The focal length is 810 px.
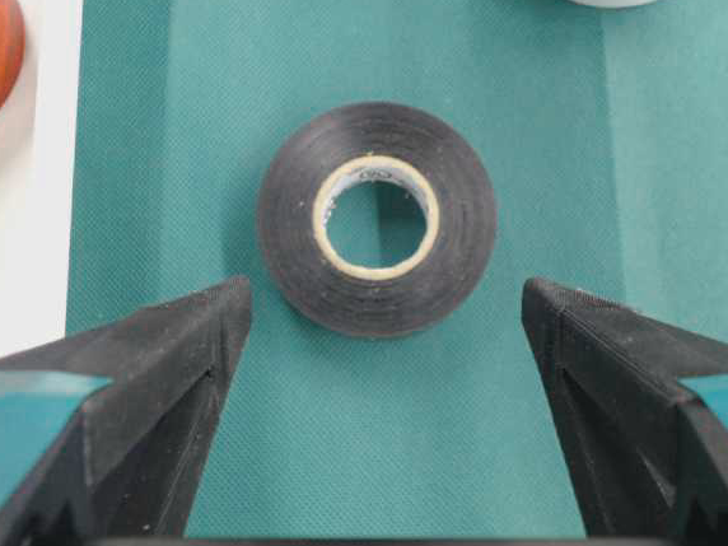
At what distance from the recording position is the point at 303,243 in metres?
0.234

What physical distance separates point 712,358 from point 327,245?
0.140 m

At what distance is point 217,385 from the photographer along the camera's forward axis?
154 millimetres

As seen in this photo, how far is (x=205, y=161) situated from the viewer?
25.5 cm

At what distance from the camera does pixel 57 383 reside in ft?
0.327

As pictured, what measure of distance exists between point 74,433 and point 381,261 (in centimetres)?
16.6

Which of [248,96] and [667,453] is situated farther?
[248,96]

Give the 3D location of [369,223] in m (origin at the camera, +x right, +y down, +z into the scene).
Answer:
(0.002, -0.015, 0.252)

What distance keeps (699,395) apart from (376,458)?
0.509 ft

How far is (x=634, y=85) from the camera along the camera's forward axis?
0.258 metres

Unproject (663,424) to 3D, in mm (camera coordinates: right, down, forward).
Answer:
(36, 18, 97)

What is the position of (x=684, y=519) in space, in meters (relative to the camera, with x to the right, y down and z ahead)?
(0.034, 0.026, 0.087)

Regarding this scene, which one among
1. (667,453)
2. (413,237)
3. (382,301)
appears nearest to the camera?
(667,453)

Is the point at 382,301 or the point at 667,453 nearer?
the point at 667,453

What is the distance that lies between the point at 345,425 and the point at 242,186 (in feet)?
0.265

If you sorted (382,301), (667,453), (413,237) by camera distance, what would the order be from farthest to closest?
(413,237), (382,301), (667,453)

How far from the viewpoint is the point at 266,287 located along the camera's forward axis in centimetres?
24.9

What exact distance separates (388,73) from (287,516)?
5.54 inches

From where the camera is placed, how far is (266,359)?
0.245 m

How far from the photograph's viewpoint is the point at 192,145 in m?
0.256

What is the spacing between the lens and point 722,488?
0.078 meters

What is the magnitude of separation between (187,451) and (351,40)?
0.163 m

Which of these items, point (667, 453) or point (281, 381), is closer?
point (667, 453)
